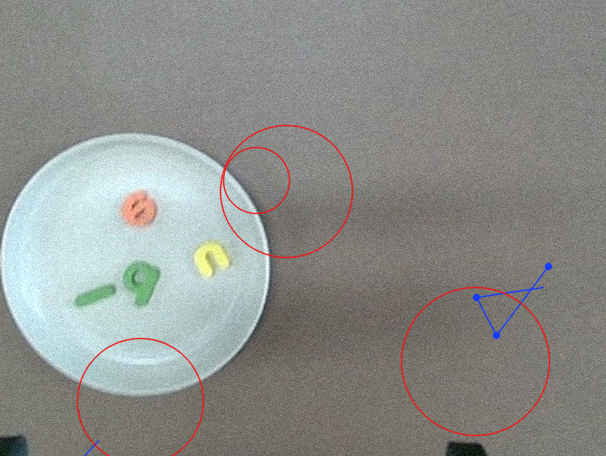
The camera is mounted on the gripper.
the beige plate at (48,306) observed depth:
542 millimeters
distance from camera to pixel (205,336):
553 millimeters
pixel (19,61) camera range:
518 millimeters
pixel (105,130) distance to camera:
530 millimeters
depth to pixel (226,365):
569 millimeters
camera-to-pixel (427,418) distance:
583 millimeters
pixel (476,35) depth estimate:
527 millimeters
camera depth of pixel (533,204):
553 millimeters
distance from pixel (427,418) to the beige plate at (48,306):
314 millimeters
